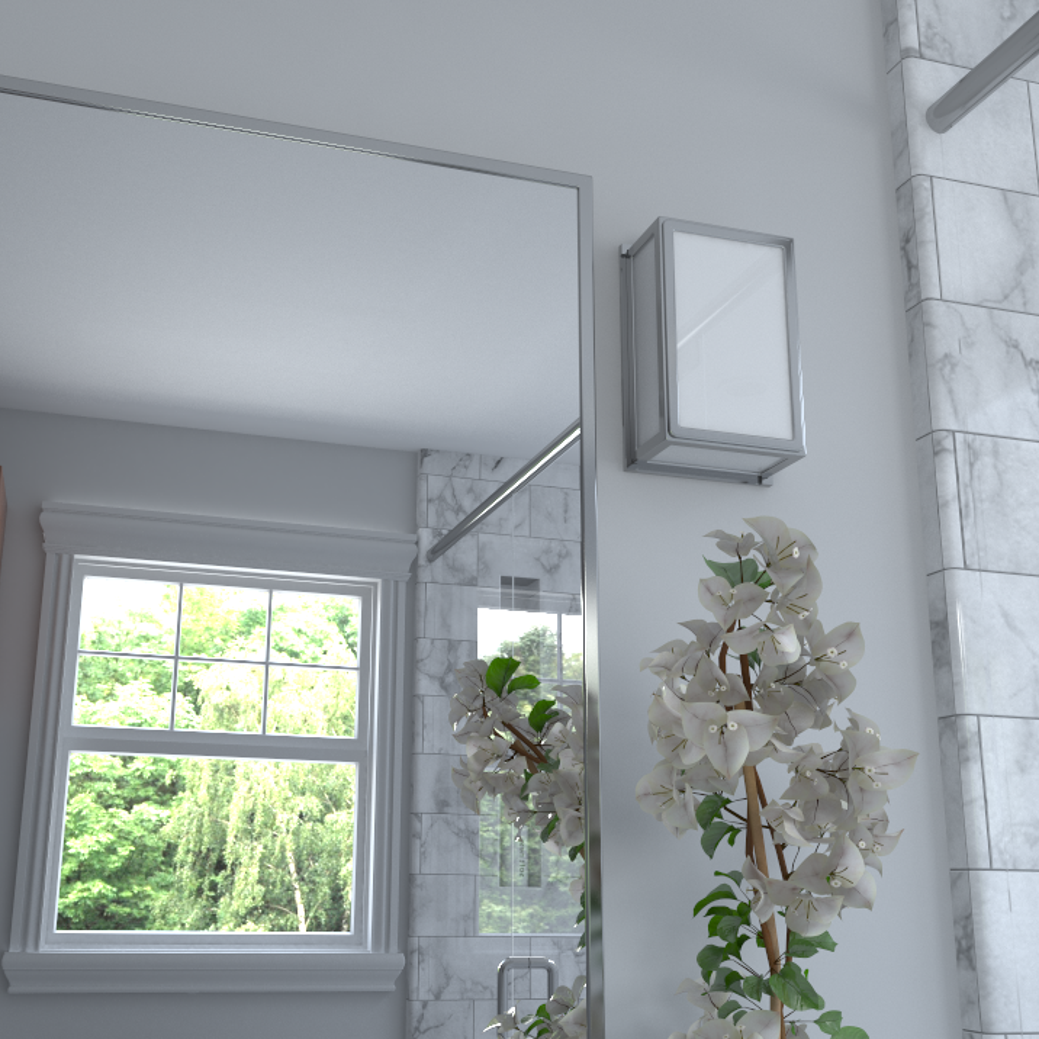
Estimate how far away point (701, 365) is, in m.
1.350
